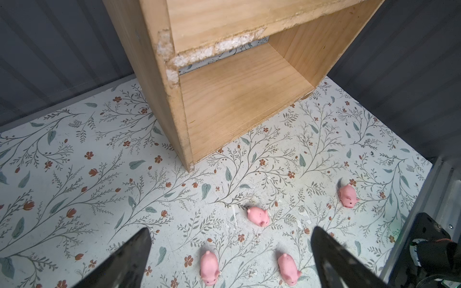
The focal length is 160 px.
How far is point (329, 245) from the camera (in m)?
0.079
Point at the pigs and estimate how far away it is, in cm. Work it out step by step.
Position in the image: (209, 267)
Edges: (200, 268), (219, 268)
Size in pixels = 219 - 200 = 19 px
True size ≈ 3.2 cm
Depth = focal length · true size / size in pixels = 160 · 3.2 / 19 = 26.9 cm
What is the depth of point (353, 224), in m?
0.366
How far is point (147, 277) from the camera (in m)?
0.278
